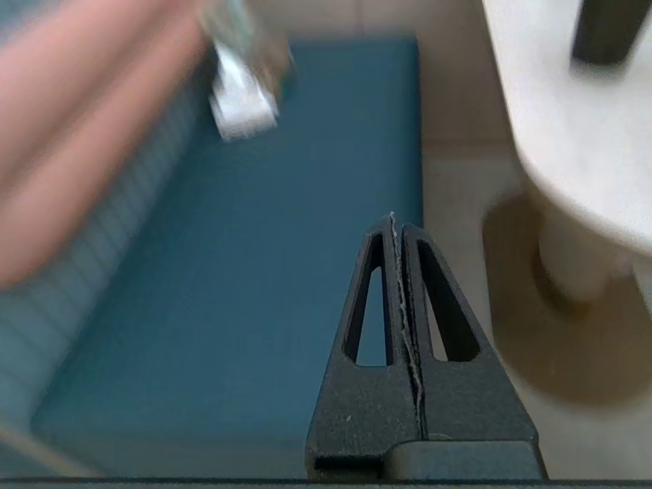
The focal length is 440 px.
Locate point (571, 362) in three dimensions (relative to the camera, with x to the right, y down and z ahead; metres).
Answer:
(0.587, 0.282, 1.014)

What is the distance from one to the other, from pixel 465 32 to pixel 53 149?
1.21 meters

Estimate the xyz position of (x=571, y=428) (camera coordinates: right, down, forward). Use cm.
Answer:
(53.6, 40.1, 92.3)

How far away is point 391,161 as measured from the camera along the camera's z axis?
881mm

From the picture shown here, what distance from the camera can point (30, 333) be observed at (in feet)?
2.03

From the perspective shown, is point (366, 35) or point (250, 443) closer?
point (250, 443)

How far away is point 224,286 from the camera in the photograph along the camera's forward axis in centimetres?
70.5

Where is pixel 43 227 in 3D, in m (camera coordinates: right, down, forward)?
(-0.353, -0.021, 0.575)

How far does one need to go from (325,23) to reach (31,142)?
1039 mm

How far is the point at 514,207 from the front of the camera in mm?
1411

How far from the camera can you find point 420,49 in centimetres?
140.0

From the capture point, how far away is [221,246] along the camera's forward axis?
771 millimetres

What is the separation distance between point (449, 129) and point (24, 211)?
139.9cm

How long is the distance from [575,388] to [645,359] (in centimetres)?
19.4

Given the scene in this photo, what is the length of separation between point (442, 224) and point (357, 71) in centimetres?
58.7

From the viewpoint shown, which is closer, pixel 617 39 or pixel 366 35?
pixel 617 39

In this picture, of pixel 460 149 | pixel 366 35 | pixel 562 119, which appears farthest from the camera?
pixel 460 149

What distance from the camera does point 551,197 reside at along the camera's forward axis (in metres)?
0.35

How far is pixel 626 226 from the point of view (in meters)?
0.32

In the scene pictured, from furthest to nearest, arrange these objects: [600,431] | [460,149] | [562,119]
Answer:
[460,149], [600,431], [562,119]

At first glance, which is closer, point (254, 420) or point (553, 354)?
point (254, 420)

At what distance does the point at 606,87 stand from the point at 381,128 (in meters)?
0.55

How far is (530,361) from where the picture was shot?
3.382 feet
